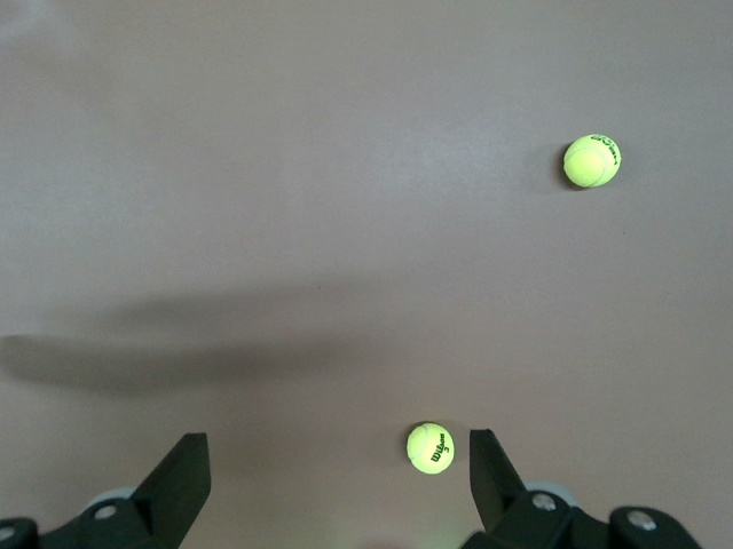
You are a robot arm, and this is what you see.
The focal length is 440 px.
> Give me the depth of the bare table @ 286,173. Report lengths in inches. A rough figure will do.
Roughly 25 in
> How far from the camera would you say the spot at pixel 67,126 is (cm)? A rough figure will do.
Roughly 62 cm
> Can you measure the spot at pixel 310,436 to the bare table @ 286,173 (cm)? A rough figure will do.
Roughly 40 cm
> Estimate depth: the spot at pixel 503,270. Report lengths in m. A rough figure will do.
Roughly 0.64 m
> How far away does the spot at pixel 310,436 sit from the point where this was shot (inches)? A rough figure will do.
Roughly 27 in
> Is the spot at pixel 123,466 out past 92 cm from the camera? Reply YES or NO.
NO
